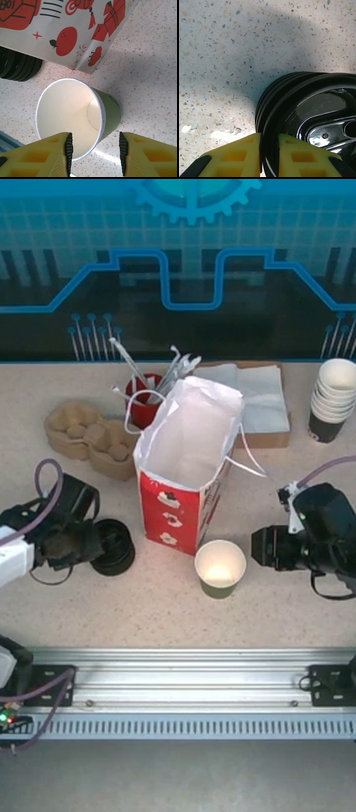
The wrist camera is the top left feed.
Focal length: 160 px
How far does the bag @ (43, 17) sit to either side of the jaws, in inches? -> For the bag @ (43, 17): 2 inches to the left.
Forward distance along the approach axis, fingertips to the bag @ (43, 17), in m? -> Approximately 0.09 metres.
